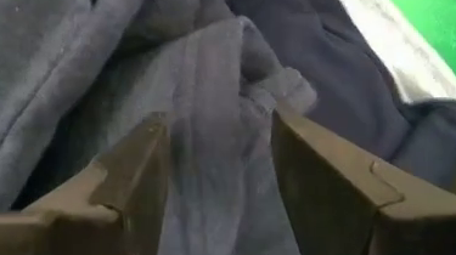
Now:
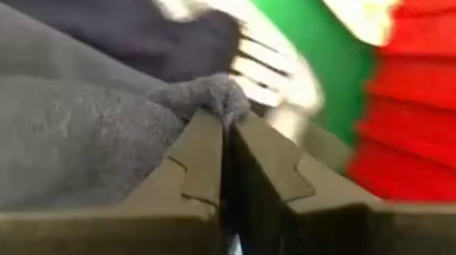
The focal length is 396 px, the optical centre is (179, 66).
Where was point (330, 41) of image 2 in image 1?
out of view
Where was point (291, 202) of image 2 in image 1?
on the gripper
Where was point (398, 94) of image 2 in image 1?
out of view
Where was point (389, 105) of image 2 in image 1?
out of view
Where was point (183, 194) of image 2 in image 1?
on the gripper
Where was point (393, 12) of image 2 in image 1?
out of view
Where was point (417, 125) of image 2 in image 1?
out of view
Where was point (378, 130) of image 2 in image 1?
out of view
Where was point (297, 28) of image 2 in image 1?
out of view
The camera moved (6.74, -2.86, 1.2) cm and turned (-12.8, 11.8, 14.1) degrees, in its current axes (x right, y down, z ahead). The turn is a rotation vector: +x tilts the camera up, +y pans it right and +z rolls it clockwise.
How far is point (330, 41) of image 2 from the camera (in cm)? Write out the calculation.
Same point in image 1: out of view, so can't triangulate
Estimated depth: about 31.0 cm
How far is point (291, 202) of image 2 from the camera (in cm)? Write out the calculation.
Same point in image 1: it moves with the camera, so can't triangulate
Estimated depth: about 5.9 cm
